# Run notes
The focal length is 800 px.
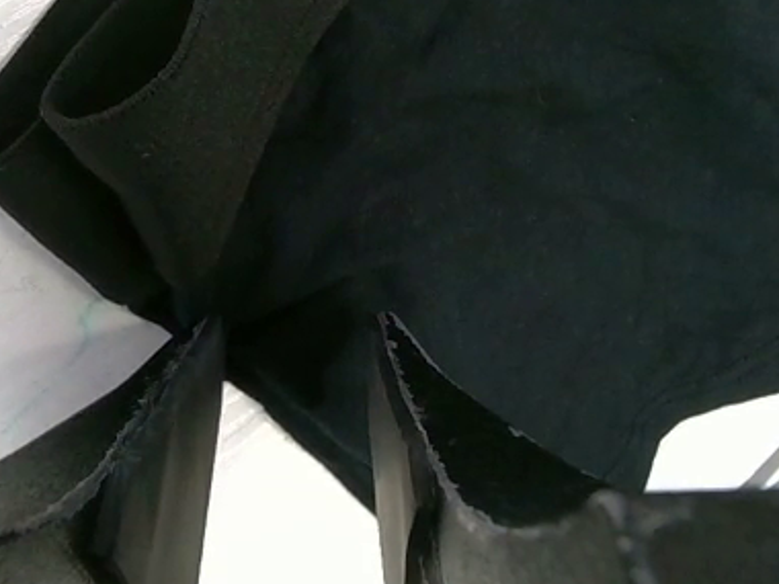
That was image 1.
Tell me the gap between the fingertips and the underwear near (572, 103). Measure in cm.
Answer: 8 centimeters.
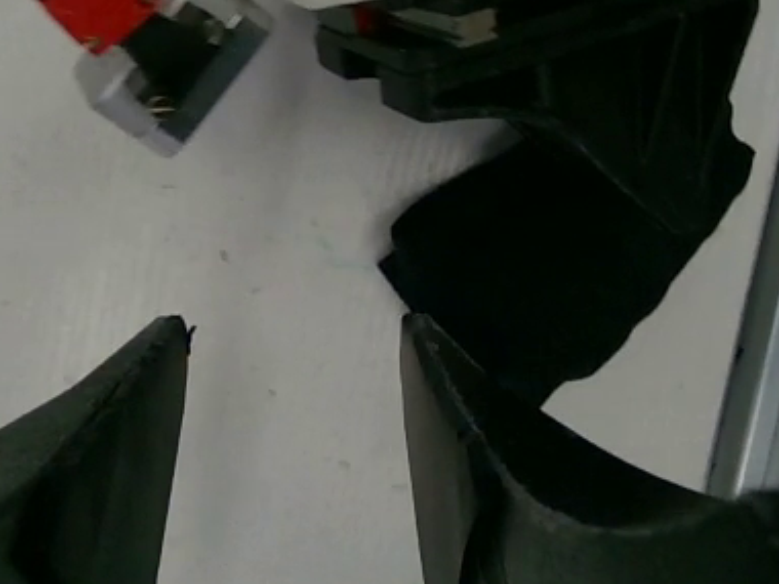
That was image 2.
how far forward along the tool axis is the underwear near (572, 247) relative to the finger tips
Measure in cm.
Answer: 8 centimeters.
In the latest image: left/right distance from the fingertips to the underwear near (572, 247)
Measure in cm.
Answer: 8 centimeters right.
